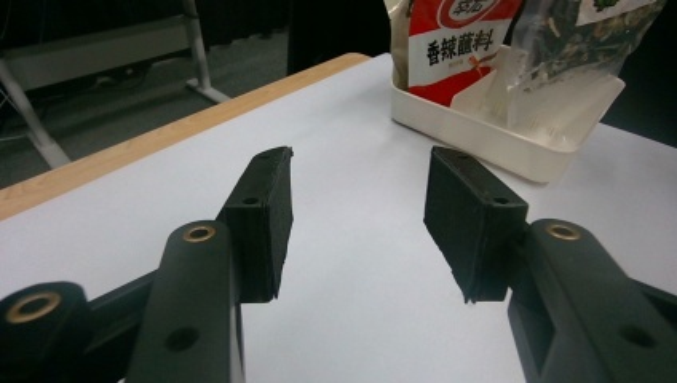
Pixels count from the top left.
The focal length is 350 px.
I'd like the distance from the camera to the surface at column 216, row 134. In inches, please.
16.4in
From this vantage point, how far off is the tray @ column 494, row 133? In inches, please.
14.8in
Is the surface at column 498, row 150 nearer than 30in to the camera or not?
yes
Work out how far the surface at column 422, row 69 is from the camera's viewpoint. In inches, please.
15.8in
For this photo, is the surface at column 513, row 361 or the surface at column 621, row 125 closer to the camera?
the surface at column 513, row 361
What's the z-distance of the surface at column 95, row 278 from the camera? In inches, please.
10.3in
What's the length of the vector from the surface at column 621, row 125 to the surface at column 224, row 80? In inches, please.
76.3in
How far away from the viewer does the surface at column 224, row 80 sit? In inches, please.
79.9in
